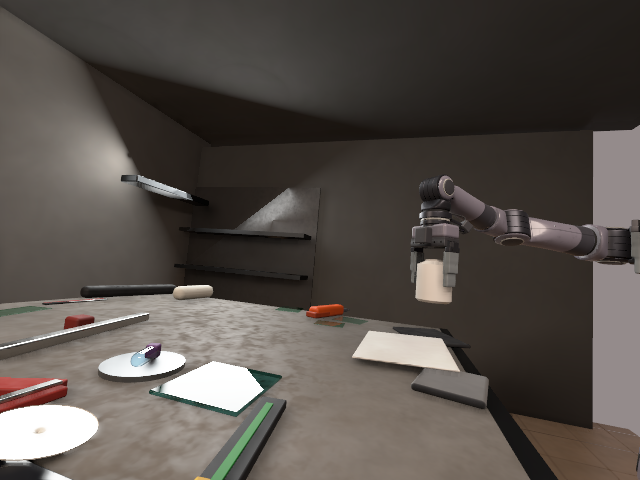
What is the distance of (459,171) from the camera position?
104.04 inches

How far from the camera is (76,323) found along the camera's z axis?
915 mm

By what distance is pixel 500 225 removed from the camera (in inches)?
29.04

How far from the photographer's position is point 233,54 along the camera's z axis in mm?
2004

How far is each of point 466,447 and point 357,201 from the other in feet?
8.239

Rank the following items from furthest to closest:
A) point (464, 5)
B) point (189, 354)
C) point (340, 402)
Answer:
point (464, 5) → point (189, 354) → point (340, 402)

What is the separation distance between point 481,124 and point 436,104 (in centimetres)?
57.1

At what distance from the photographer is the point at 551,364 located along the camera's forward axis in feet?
7.522

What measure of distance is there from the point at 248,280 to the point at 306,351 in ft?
7.500

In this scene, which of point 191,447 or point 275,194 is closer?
point 191,447

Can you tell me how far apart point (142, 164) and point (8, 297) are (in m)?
1.433

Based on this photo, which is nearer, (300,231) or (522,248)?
(522,248)

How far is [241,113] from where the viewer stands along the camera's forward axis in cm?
280.7

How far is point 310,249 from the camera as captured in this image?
294.6 cm

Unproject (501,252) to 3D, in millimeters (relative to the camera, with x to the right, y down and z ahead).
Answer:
(1552, 107, 2476)

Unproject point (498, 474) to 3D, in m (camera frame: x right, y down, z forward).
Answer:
(0.260, 0.342, 0.422)

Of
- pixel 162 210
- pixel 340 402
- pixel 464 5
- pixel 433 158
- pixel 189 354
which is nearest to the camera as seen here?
pixel 340 402

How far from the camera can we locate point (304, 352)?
0.927 meters

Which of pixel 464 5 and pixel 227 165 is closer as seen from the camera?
pixel 464 5

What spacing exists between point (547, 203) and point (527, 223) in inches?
85.26

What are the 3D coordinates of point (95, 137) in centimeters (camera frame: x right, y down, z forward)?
(-180.3, -82.3, 232.5)

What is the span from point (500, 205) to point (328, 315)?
6.310 ft

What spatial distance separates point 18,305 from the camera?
49.12 inches
